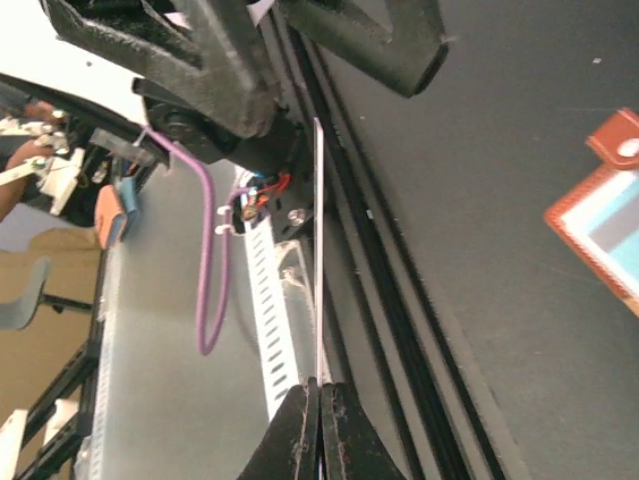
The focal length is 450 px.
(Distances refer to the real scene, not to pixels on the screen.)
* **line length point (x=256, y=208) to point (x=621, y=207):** 30.5 centimetres
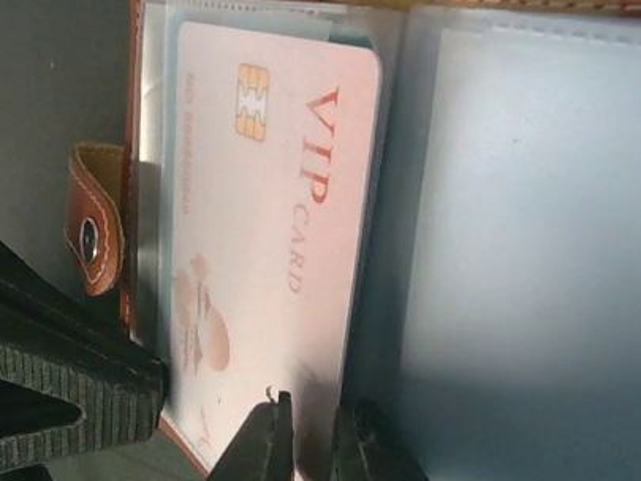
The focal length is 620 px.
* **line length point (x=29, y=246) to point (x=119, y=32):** 9.3 centimetres
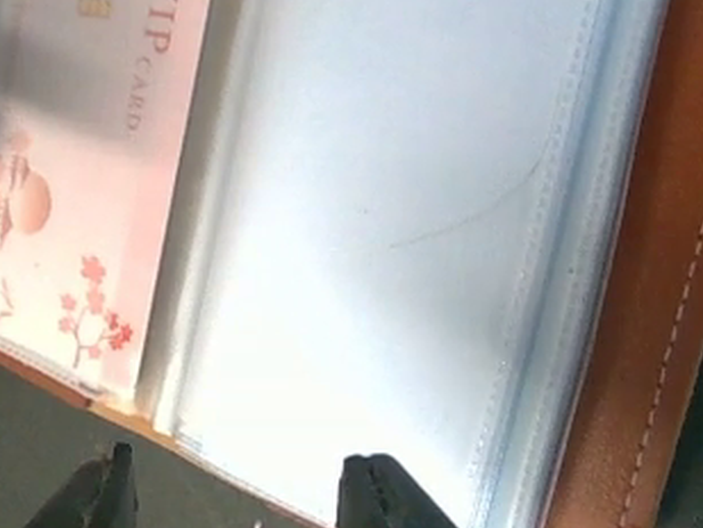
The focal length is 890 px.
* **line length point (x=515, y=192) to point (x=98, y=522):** 7.7 centimetres
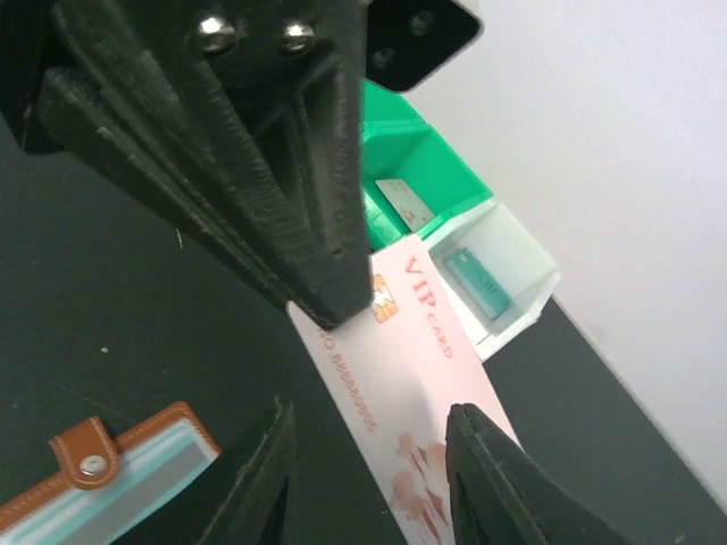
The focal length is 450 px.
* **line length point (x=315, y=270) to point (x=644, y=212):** 58.5 centimetres
